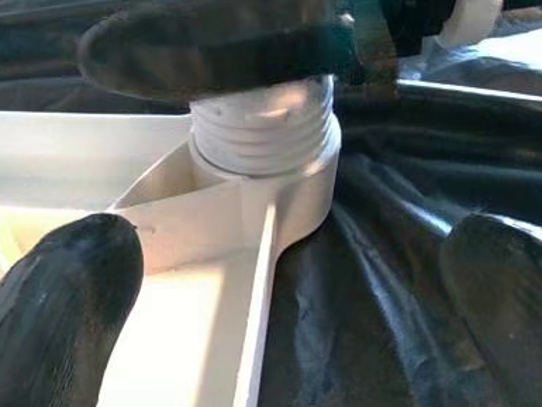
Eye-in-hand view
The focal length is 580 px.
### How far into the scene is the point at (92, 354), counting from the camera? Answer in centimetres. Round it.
8 cm

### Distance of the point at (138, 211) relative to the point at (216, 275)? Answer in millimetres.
36 mm

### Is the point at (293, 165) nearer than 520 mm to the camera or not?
yes

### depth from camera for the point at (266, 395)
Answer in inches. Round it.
7 in

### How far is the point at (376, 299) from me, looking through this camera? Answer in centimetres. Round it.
21 cm

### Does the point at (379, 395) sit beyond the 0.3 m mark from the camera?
no

